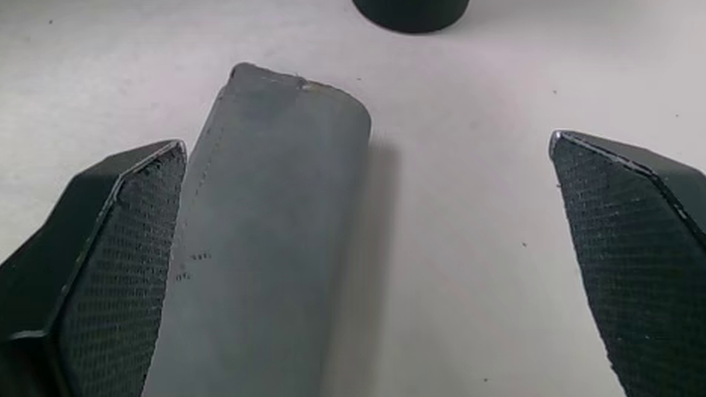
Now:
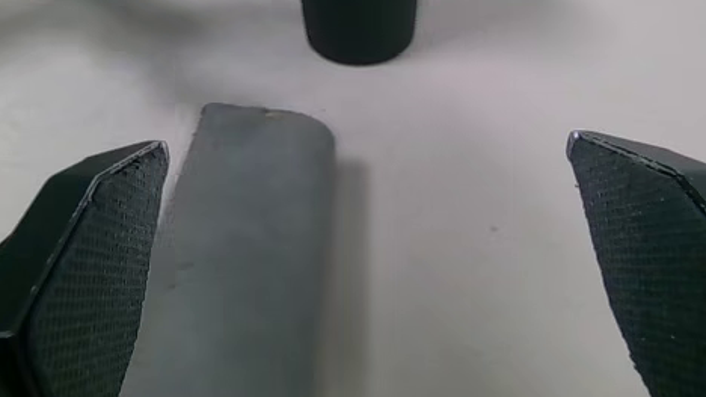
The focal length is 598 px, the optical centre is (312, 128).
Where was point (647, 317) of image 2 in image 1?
on the gripper
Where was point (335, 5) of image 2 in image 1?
out of view
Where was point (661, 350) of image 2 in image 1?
on the gripper
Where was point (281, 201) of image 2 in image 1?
[309, 194]
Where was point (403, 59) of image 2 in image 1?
[453, 31]
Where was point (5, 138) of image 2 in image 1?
[14, 57]
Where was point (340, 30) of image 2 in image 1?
out of view
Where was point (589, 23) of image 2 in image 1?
[656, 22]
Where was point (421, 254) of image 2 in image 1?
[445, 262]
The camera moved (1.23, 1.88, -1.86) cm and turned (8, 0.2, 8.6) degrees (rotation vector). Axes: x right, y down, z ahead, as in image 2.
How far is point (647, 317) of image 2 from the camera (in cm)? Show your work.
Same point in image 1: it moves with the camera, so can't triangulate
Depth by eye ~ 7.7 cm
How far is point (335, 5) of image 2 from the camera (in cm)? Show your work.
Same point in image 1: out of view, so can't triangulate
Depth by eye ~ 26.0 cm
